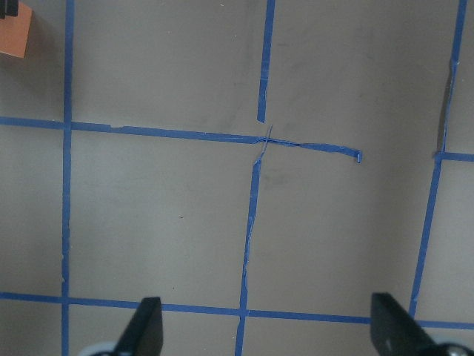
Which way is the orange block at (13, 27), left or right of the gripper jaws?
That's left.
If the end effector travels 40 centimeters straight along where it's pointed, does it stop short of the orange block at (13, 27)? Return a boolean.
False
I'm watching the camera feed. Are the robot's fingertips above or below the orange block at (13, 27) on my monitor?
In the image, the robot's fingertips are below the orange block at (13, 27).
